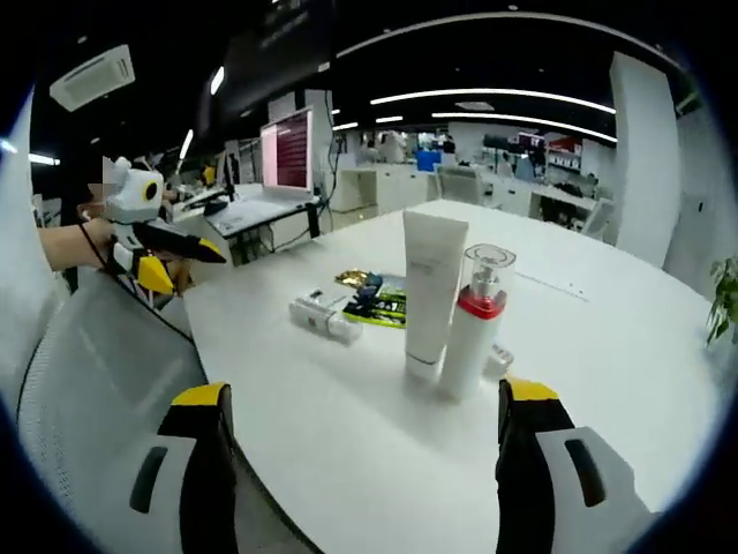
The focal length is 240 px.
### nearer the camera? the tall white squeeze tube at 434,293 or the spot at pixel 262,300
The tall white squeeze tube at 434,293.

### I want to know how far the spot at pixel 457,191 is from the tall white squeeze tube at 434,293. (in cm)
200.3 centimeters.

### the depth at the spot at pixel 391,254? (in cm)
59.5 centimeters.

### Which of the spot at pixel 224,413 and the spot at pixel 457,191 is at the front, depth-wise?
The spot at pixel 224,413.

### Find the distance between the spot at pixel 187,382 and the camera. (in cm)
26.6 centimeters.

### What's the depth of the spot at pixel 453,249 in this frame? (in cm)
18.9 centimeters.

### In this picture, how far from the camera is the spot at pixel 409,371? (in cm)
28.0 centimeters.

